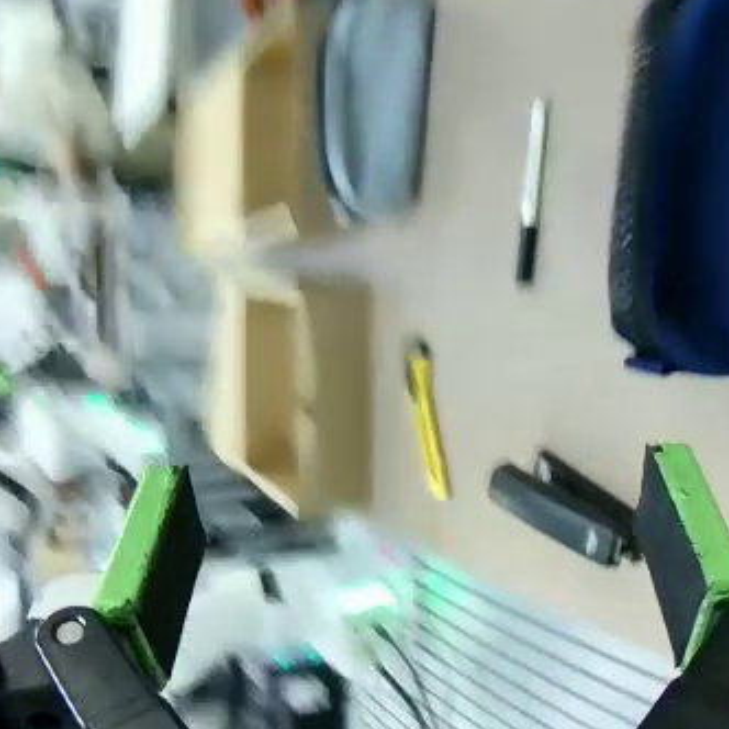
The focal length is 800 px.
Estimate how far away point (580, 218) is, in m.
0.551
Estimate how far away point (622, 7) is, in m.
0.510
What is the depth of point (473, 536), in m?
0.666
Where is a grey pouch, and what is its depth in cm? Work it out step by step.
Position in the image: (376, 51)
Opposite edges: (317, 99), (425, 107)
Size in the image = sqrt((425 - 317)**2 + (107 - 99)**2) = 108 px
Actual size ~ 10.0 cm
Distance from the camera = focal length * actual size / size in the image = 800 * 10.0 / 108 = 74.1 cm
